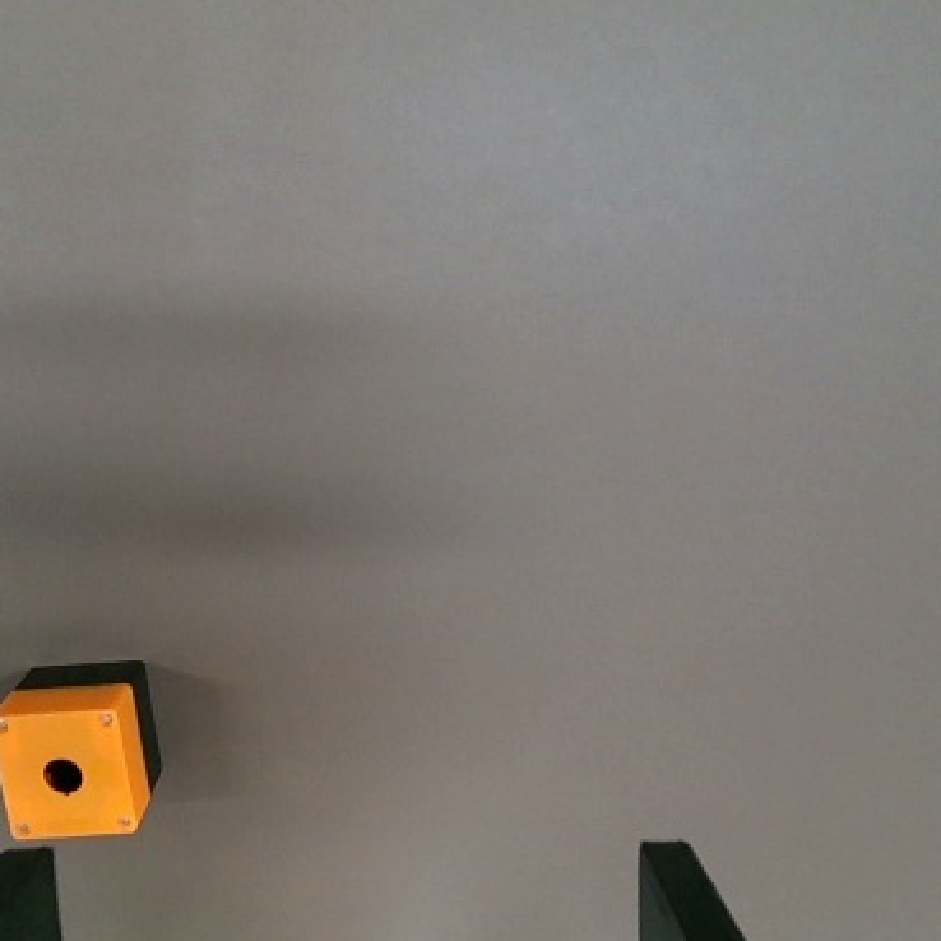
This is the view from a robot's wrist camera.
- how far to the orange box at x=70, y=735 from the fingertips
Give it in millimeters. Tell me briefly.
- Measured from the fingertips, the orange box at x=70, y=735 is 425 mm away.
